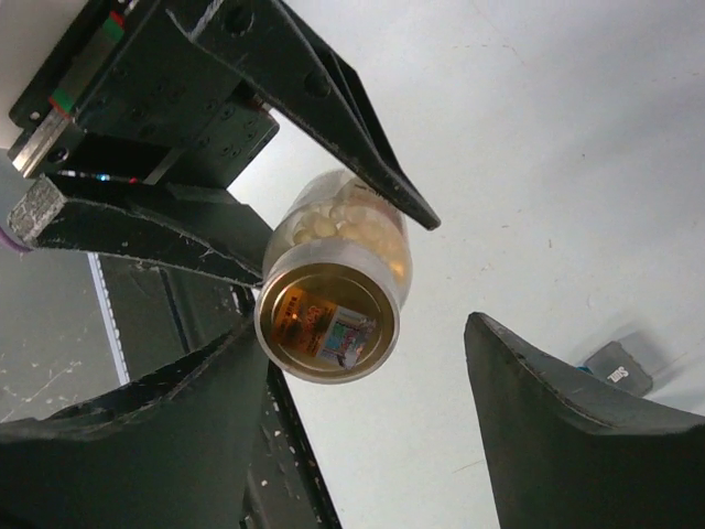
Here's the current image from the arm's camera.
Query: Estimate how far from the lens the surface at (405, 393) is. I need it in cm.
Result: 36.9 cm
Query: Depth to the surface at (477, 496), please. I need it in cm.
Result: 33.7 cm
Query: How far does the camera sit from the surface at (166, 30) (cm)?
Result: 12.3 cm
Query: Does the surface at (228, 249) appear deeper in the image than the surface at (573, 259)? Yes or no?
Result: no
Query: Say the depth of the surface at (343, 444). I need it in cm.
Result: 37.0 cm
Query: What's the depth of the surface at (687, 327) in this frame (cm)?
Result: 33.1 cm
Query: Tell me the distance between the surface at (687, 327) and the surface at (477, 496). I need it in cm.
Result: 19.5 cm
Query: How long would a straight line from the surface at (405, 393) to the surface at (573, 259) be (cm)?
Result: 16.8 cm
